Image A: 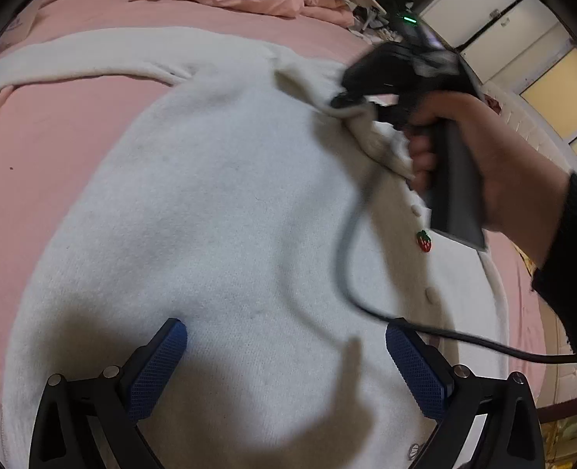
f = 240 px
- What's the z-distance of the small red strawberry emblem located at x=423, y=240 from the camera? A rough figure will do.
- 192 mm
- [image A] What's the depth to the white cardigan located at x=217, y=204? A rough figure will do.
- 117 mm
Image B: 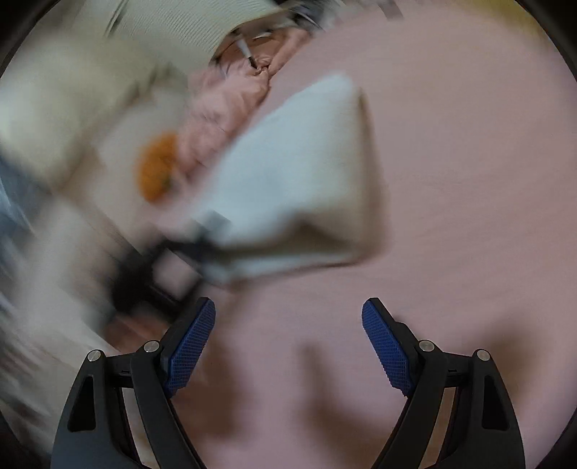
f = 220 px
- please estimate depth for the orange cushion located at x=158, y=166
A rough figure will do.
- 744 mm
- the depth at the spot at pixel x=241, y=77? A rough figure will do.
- 618 mm
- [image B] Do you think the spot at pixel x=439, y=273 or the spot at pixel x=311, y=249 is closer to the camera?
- the spot at pixel x=439, y=273
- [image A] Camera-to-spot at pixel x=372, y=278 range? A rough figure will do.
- 146 mm
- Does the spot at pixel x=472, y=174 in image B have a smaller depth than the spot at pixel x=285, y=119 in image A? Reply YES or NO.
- YES
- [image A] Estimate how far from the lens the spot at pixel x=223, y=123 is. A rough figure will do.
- 143 mm
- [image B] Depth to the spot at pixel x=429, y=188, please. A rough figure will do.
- 150 mm
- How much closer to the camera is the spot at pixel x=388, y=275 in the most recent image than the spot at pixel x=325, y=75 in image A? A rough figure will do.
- 123 mm
